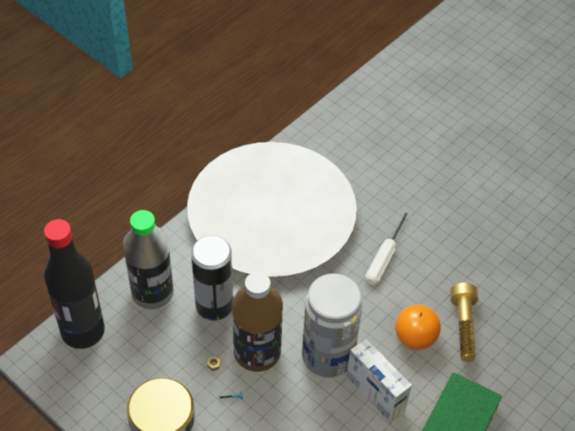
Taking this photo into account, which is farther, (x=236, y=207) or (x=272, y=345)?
(x=236, y=207)

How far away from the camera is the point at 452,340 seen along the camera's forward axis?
1434 millimetres

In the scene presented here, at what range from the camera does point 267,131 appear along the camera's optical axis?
2.47 meters

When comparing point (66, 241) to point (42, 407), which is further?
point (42, 407)

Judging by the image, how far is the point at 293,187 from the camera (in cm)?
158.4

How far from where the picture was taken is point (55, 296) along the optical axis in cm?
131.5

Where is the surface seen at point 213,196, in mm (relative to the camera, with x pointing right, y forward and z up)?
(-110, 1560, 29)

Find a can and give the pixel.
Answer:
[161, 407]

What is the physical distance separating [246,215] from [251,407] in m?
0.31

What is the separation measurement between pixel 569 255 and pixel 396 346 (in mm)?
304

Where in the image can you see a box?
(378,381)

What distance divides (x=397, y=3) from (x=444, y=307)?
57.48 inches

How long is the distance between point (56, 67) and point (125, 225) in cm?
52.5

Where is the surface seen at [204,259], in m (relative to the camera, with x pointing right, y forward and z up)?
(-0.106, 1.342, -0.057)

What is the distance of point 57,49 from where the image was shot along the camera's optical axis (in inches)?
103.03

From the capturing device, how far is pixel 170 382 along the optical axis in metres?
1.35

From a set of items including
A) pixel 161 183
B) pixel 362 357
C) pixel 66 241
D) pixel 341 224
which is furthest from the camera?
pixel 161 183

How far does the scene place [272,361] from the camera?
1390 millimetres

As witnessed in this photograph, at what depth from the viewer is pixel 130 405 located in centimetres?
132.5
